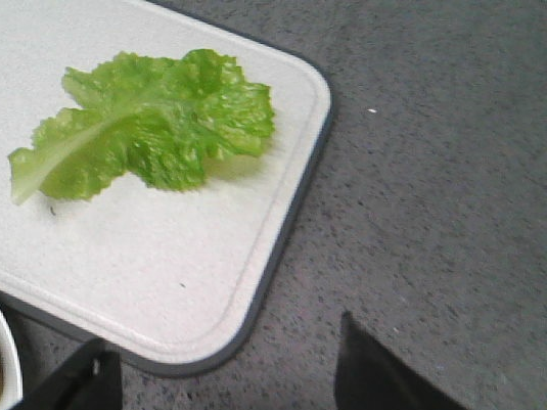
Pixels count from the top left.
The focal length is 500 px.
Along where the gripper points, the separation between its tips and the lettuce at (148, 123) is 0.202 m.
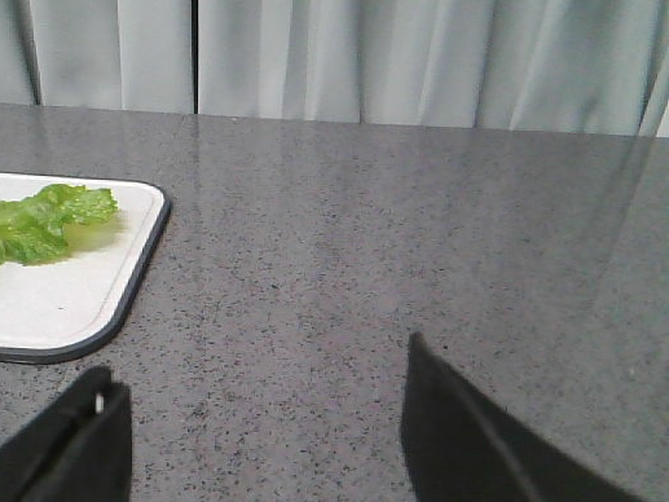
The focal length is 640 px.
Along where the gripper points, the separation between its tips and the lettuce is 0.358 m.
